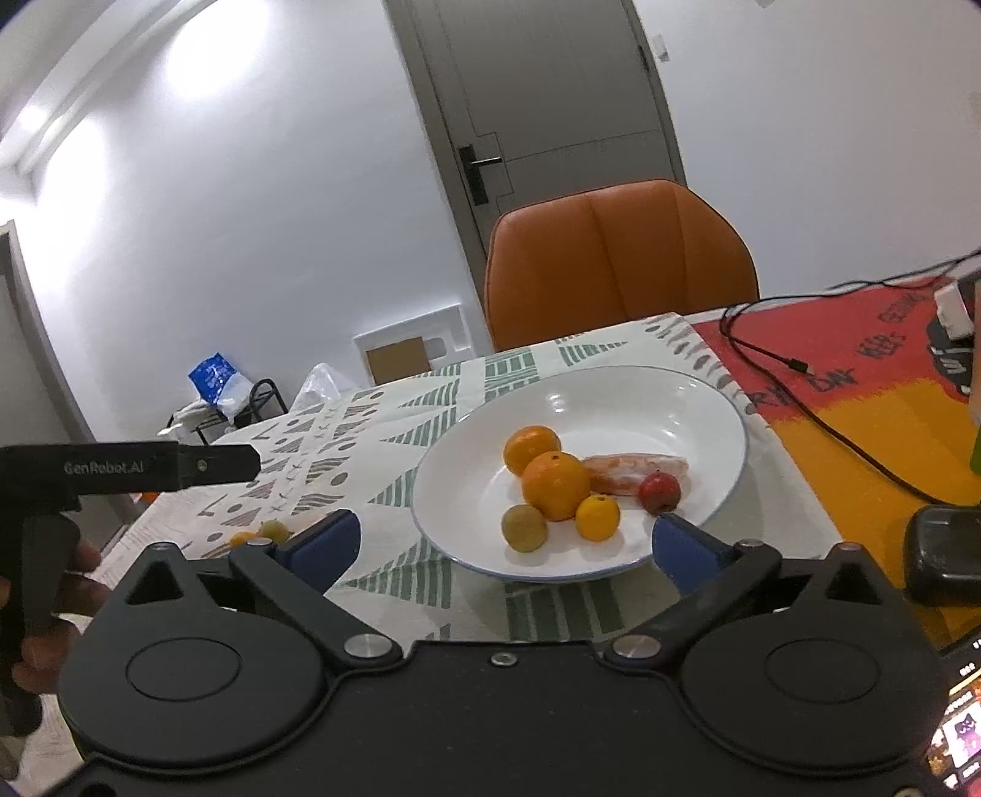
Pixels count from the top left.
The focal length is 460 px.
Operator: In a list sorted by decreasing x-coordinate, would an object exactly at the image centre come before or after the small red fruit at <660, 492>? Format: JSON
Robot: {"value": "after"}
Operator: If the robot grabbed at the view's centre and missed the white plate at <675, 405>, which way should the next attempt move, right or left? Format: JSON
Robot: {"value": "right"}
